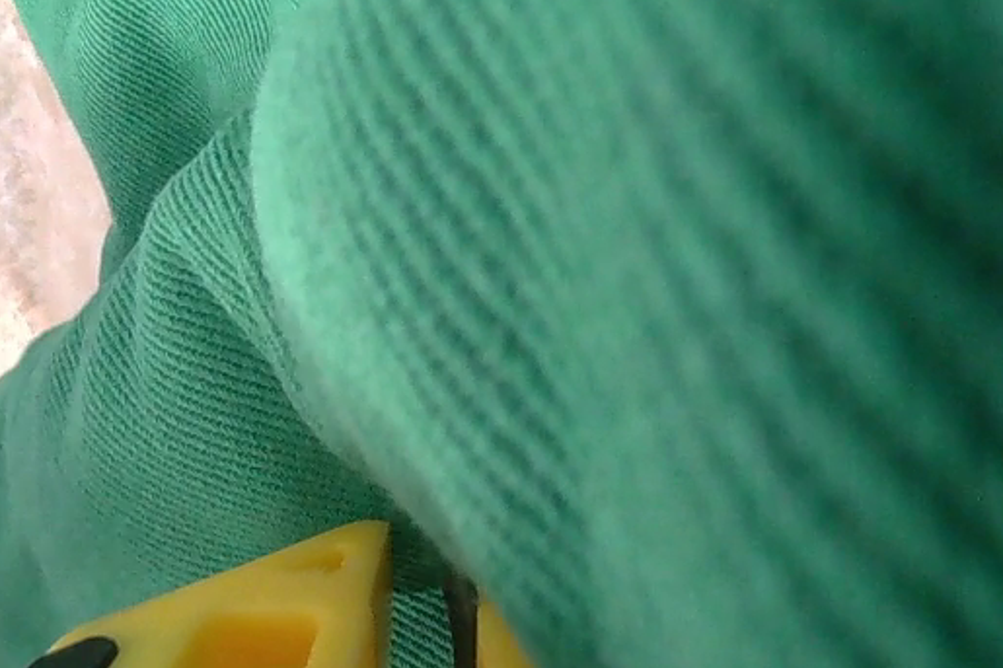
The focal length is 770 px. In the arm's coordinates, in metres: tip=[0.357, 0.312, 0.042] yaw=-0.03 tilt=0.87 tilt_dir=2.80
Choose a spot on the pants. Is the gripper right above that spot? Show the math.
Pants: pixel (620, 143)
Spot straight below the gripper: (430, 556)
Gap right in the picture ≈ 0.026 m
Gap up in the picture ≈ 0.051 m
Picture right, in the arm's axes = (cos(yaw), sin(yaw)) = (cos(-0.03), sin(-0.03)) = (1.000, -0.030)
Picture up, in the arm's axes = (-sin(yaw), cos(yaw)) = (0.030, 1.000)
Move = gap right × picture right + gap up × picture up = 0.026 × (1.000, -0.030) + 0.051 × (0.030, 1.000) = (0.028, 0.050) m
Goal = tip + move = (0.357, 0.312) + (0.028, 0.050) = (0.385, 0.362) m
Length of the move = √(0.028² + 0.050²) = 0.057 m
Lined up (within 0.02 m)? 0.057 ≥ 0.02, so no
